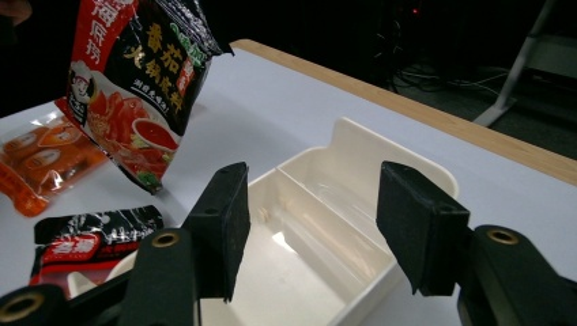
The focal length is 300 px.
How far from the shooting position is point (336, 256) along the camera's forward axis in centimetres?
26.0

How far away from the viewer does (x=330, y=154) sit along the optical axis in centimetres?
29.8

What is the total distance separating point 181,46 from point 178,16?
0.071 feet

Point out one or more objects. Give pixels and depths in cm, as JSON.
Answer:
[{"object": "hanging pouch", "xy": [136, 82], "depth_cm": 25.7}, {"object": "container", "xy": [313, 224], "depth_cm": 26.9}]

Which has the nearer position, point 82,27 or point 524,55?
point 82,27

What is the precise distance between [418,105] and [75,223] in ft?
1.58

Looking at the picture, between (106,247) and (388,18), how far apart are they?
1831mm

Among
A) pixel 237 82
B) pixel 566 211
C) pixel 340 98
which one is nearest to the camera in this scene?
pixel 566 211

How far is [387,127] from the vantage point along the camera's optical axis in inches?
15.90

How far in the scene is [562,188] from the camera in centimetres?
30.9

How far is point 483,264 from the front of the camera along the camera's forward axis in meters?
0.06

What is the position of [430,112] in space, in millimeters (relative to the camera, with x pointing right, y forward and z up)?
(220, 454, 79)

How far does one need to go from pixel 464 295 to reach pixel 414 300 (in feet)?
0.63

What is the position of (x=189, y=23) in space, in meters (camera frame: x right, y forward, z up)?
(-0.075, 0.225, 0.107)

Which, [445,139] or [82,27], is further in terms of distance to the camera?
[445,139]

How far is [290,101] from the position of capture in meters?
0.47

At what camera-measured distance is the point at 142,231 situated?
0.28 meters

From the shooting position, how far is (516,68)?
1.36m
